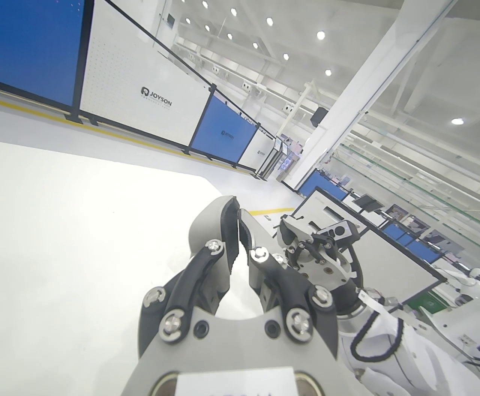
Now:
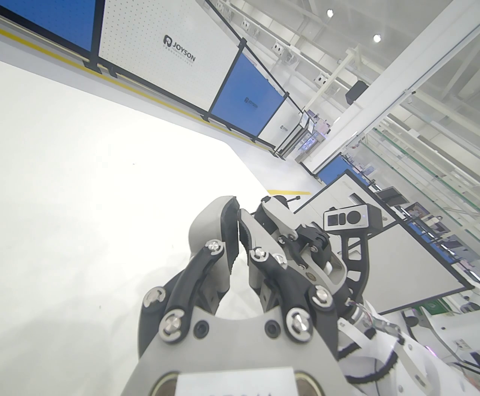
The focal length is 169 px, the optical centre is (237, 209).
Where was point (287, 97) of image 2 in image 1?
[259, 127]
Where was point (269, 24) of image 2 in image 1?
[236, 68]
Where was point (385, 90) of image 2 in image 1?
[343, 112]
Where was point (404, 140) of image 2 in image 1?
[370, 151]
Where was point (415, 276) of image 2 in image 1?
[397, 277]
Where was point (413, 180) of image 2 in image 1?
[386, 185]
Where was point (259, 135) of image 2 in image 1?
[239, 161]
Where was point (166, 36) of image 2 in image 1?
[143, 88]
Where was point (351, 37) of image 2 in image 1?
[307, 72]
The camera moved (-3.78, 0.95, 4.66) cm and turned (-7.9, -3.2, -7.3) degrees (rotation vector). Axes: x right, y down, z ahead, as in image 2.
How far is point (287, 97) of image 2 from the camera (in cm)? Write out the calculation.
In image 1: (259, 127)
Lens distortion: small
Corrected for the turn = (259, 127) rotated by (7.9, 3.2, 7.3) degrees = (284, 99)
Disparity in x = 284 - 287 = -3 px, too small to triangulate
Depth ~ 278.0 cm
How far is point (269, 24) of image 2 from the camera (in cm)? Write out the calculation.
In image 1: (236, 68)
Lens distortion: small
Corrected for the turn = (236, 68) rotated by (7.9, 3.2, 7.3) degrees = (268, 24)
Disparity in x = 268 - 269 = -1 px, too small to triangulate
Depth ~ 462.5 cm
